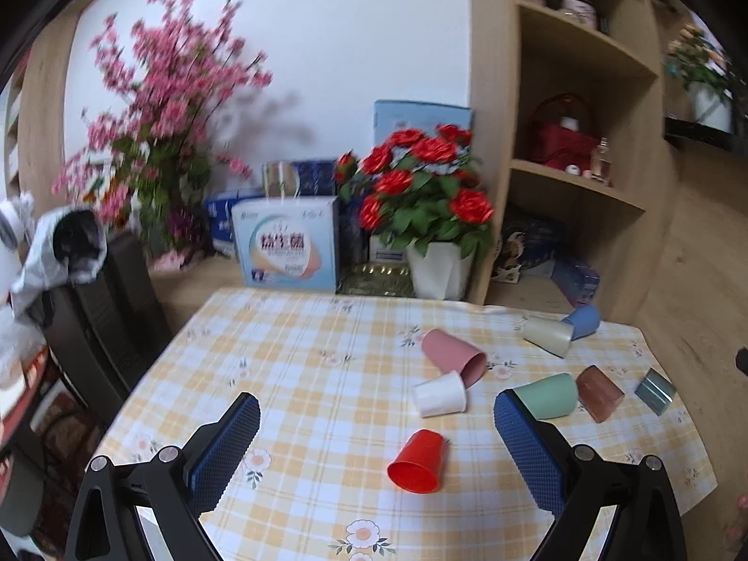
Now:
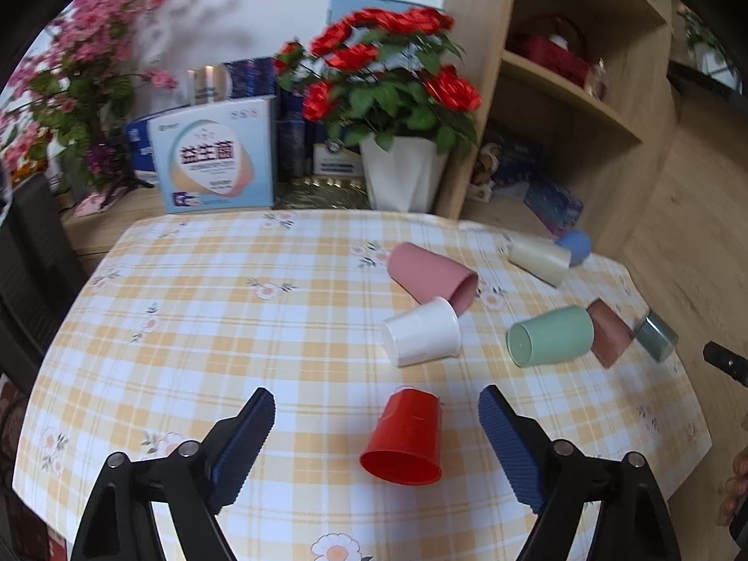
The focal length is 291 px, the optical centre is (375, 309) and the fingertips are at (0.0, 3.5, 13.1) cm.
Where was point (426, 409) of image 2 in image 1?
[433, 442]
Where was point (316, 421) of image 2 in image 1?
[362, 448]
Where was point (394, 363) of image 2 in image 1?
[419, 414]
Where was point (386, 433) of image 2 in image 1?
[405, 455]
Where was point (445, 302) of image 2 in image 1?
[457, 375]
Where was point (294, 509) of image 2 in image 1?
[339, 502]
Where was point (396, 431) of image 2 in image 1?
[410, 452]
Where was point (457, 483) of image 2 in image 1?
[454, 497]
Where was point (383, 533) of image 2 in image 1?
[397, 523]
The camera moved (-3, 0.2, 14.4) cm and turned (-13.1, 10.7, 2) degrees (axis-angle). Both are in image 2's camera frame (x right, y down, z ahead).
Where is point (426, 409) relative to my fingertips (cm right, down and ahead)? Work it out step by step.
Match in image 1: (433, 442)
Lens distortion: too large to triangulate
Depth by eye ≈ 22.1 cm
Right of the camera ≈ 4.1 cm
Down from the camera ≈ 8.1 cm
Offset = (right, down, depth) - fingertips = (4.1, 8.1, 22.1) - (0.0, 3.5, 13.1) = (4.1, 4.6, 9.0) cm
Between the fingers? no
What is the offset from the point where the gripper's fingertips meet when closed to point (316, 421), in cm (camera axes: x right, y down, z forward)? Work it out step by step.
Match in image 1: (362, 448)
Lens distortion: too large to triangulate
Depth by eye ≈ 25.3 cm
Right of the camera ≈ -5.5 cm
Down from the camera ≈ 10.4 cm
Offset = (right, down, depth) - fingertips = (-5.5, 10.4, 25.3) - (0.0, 3.5, 13.1) = (-5.5, 6.9, 12.2) cm
Between the fingers? no
